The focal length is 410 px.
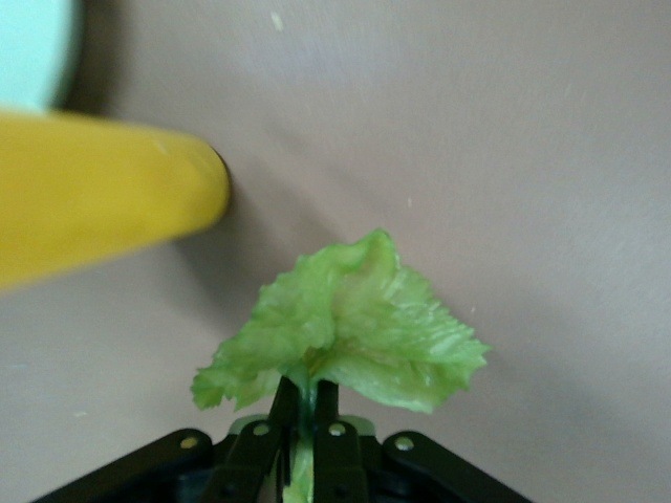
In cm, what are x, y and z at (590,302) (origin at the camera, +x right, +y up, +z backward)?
(11.6, -2.3, -18.5)

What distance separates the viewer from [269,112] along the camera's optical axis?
0.19m

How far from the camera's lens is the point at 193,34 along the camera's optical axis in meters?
0.18

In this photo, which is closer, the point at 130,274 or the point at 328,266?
the point at 328,266

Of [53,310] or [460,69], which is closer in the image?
[460,69]

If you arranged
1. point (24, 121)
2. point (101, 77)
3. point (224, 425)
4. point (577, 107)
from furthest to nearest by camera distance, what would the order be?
point (224, 425) > point (101, 77) > point (577, 107) > point (24, 121)

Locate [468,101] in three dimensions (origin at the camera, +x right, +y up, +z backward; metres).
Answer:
(0.056, 0.066, -0.176)

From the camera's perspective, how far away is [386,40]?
0.574 feet

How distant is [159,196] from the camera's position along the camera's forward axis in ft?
0.49

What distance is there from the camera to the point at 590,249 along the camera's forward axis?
18.1cm

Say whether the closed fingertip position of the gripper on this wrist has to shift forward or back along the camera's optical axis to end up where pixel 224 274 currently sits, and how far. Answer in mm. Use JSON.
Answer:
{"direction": "forward", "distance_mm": 43}

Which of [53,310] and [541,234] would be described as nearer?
[541,234]

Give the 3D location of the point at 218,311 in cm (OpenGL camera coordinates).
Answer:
(-6.2, -3.0, -21.1)

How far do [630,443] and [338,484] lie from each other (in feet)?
0.60

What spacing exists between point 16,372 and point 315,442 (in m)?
0.22

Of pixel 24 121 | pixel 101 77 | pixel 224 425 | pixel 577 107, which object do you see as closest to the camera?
pixel 24 121

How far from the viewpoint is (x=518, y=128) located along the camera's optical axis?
17.5cm

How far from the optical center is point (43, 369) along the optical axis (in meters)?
0.23

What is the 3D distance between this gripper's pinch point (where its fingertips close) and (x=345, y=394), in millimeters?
50

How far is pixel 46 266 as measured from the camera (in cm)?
11.2

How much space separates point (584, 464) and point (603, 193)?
0.14m

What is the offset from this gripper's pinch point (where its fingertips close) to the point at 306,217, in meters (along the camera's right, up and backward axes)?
(-0.004, 0.077, -0.032)

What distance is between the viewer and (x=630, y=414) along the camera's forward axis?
193 mm

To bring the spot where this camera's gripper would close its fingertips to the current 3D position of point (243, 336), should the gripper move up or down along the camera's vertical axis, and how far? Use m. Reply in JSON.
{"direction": "up", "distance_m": 0.029}

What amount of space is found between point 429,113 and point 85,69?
6.55 inches

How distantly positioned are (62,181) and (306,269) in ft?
0.27

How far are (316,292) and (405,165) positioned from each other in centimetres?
7.6
